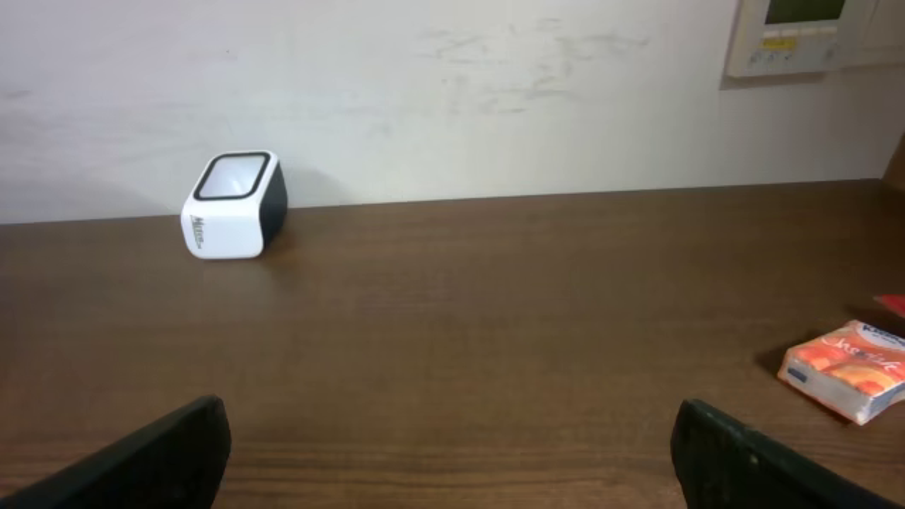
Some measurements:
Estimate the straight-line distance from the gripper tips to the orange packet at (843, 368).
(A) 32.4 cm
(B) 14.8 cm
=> A
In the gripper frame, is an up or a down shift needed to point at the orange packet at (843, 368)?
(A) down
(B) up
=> A
